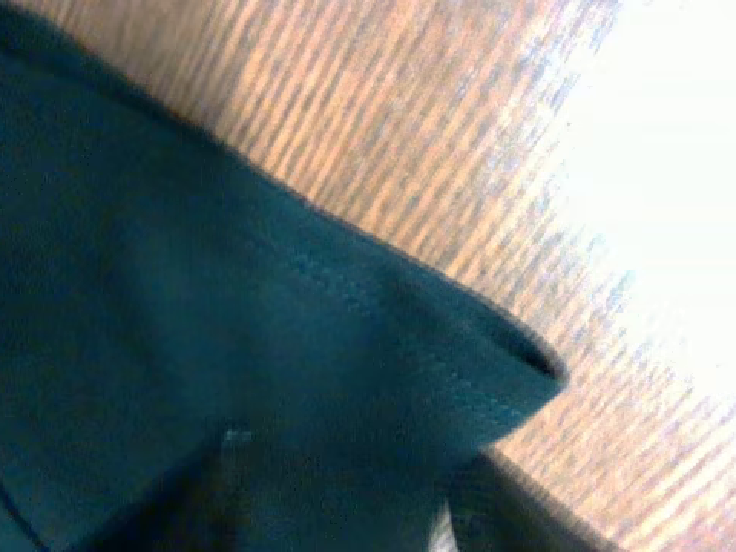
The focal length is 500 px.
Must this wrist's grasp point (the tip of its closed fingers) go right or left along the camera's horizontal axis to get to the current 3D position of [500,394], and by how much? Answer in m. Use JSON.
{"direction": "right", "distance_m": 0.029}

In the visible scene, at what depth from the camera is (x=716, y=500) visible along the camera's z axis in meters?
0.094

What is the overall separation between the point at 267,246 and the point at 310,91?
28mm

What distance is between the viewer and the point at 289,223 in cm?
8.9

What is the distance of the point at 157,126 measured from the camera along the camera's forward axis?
88 mm

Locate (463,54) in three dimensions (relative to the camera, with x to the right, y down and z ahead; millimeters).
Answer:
(16, -36, 82)

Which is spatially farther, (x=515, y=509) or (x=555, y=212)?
(x=555, y=212)

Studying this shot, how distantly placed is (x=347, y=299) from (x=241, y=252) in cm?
2.2

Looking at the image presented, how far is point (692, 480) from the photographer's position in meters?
0.094

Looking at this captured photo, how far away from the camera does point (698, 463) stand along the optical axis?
0.304ft

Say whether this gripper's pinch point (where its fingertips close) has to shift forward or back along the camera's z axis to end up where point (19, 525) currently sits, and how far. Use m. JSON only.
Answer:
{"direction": "forward", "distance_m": 0.024}

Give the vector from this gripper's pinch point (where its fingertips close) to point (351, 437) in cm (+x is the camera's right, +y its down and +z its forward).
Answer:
(0.2, -0.3, 0.1)

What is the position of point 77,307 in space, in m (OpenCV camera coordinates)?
(-0.061, 0.007, 0.102)

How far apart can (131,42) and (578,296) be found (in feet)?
0.301

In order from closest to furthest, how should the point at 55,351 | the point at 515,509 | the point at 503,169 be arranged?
the point at 515,509
the point at 503,169
the point at 55,351

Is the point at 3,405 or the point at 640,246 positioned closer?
the point at 640,246

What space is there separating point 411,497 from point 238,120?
3.10 inches

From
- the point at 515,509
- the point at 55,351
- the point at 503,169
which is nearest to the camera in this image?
the point at 515,509

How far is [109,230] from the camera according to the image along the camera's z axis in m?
0.095

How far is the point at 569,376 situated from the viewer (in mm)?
92

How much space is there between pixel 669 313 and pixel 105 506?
125 mm

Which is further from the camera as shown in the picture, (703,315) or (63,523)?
(63,523)

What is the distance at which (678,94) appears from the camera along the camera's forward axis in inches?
3.13

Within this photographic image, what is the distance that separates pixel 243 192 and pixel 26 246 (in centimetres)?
5.0

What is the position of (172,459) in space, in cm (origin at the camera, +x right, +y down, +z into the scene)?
(-4.3, 4.0, 10.6)

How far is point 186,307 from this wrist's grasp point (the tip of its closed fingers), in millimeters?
42

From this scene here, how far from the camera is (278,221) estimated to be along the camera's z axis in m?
0.089
